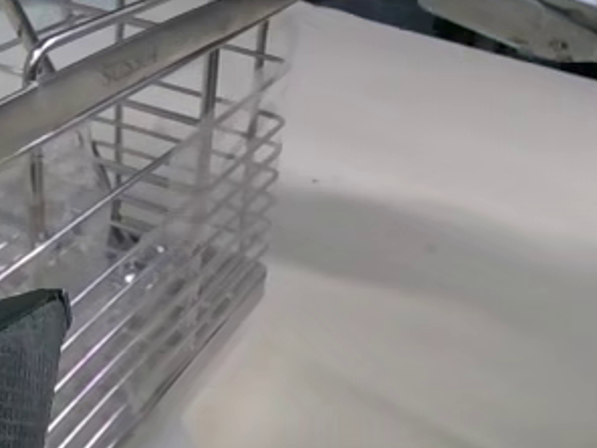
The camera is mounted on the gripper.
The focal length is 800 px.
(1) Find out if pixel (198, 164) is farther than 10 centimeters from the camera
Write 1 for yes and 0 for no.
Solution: 1
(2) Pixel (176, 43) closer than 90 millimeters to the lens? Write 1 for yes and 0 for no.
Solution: 0
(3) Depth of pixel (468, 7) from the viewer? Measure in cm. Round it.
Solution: 22 centimeters
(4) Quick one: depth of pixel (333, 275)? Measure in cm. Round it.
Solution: 36 centimeters
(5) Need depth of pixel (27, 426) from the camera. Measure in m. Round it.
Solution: 0.09 meters
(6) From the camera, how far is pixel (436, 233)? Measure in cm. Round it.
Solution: 41 centimeters
